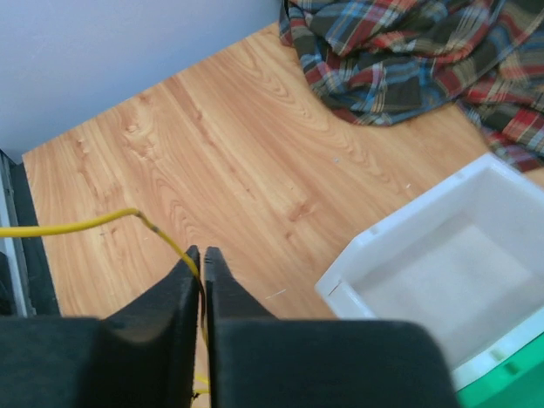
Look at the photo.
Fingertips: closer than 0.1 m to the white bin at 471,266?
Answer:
no
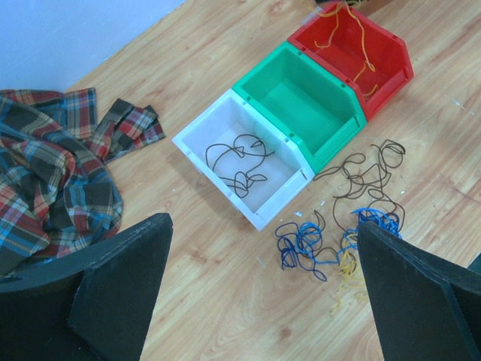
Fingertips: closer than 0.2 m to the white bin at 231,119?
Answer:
no
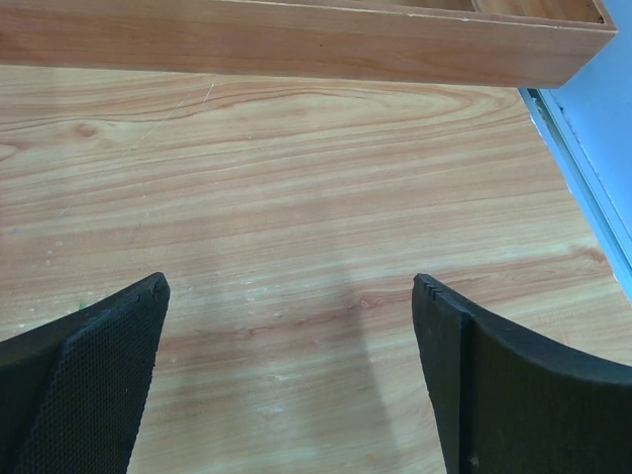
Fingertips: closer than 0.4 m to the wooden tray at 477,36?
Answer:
yes
